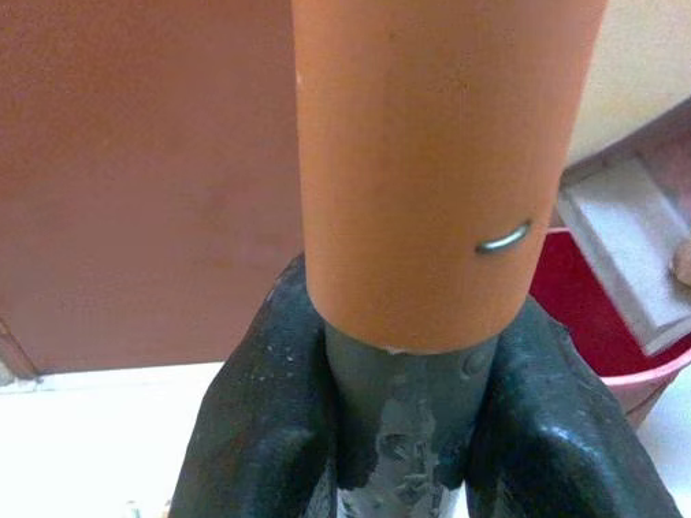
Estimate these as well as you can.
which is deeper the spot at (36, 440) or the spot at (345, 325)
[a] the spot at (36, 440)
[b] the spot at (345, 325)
[a]
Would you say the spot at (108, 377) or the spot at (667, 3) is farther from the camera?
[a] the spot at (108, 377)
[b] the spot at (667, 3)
[a]
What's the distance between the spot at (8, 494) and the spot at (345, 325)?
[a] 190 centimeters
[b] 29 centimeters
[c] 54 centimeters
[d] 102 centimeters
[d]
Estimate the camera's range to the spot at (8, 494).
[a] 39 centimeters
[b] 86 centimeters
[b]
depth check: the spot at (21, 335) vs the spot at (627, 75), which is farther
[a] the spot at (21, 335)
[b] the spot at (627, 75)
[a]
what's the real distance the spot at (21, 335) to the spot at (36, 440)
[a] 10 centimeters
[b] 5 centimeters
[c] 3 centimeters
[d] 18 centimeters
[d]
